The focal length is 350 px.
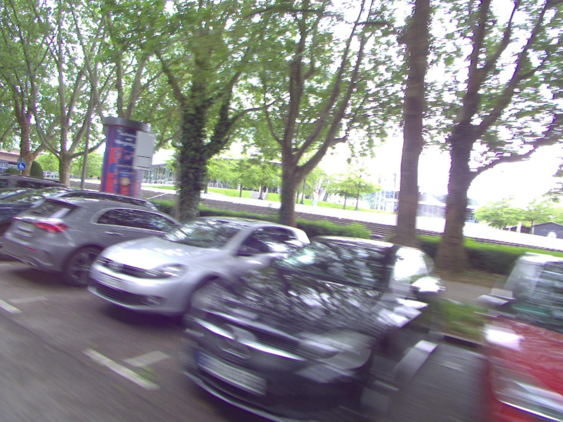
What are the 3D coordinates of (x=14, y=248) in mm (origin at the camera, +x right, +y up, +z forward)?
(-4204, -570, 5620)

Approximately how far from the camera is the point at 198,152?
20.0 meters

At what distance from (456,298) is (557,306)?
584cm

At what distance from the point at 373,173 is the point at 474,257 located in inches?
1238

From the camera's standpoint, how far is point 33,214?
5.91 metres

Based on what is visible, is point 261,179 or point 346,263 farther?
point 261,179

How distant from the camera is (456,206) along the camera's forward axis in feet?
40.6

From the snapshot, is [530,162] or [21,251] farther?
[530,162]

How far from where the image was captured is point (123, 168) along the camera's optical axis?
12271 mm

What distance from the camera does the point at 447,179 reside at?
12.8 m

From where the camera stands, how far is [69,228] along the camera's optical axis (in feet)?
18.5

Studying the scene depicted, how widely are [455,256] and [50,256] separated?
39.7ft

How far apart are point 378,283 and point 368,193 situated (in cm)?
4328

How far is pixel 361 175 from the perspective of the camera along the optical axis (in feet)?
149

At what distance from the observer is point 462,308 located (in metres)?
7.16

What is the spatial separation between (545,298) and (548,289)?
0.92 m

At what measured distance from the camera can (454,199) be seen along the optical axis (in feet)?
40.8

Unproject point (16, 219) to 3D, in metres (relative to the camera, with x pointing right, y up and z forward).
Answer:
(-4.46, -0.14, 6.00)

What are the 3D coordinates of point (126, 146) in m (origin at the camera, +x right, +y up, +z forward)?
(-5.51, 2.21, 12.59)

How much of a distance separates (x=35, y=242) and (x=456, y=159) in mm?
12474

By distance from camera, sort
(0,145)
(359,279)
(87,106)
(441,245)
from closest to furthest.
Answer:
1. (359,279)
2. (441,245)
3. (87,106)
4. (0,145)

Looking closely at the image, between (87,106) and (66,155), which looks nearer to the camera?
(66,155)

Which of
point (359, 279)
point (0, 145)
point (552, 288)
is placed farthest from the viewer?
point (0, 145)
